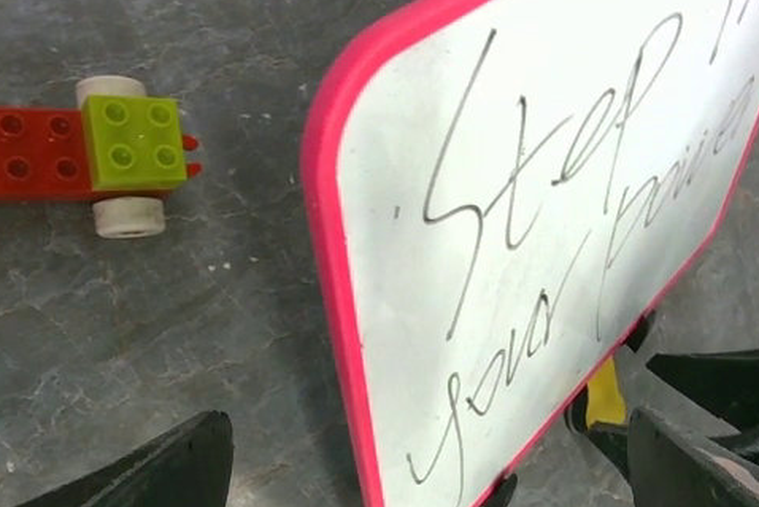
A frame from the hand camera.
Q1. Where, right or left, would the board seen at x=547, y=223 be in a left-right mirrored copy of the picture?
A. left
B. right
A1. A

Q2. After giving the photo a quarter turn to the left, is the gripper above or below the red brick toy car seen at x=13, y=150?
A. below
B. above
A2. B

